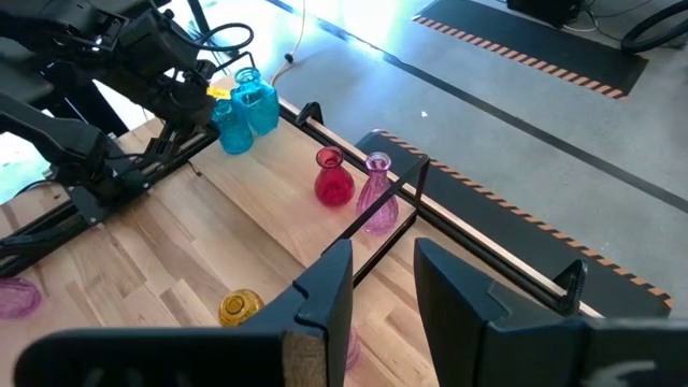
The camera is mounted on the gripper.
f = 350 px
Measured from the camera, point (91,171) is 23.0 inches away.
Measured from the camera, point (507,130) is 75.4 inches away.
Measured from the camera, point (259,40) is 100.7 inches away.
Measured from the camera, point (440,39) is 96.3 inches away.
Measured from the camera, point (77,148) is 22.0 inches away.
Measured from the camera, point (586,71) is 84.8 inches away.
